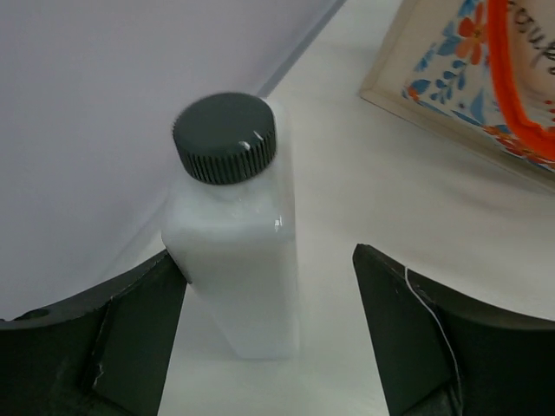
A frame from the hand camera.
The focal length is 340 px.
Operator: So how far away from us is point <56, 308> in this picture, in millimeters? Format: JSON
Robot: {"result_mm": 81}
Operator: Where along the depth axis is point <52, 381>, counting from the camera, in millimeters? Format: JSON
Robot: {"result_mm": 60}
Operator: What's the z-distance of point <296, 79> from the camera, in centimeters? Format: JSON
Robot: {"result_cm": 42.2}
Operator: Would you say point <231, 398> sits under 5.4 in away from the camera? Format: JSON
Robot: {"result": false}
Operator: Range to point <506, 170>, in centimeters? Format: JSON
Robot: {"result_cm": 31.6}
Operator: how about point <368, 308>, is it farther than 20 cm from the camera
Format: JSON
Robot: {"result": false}
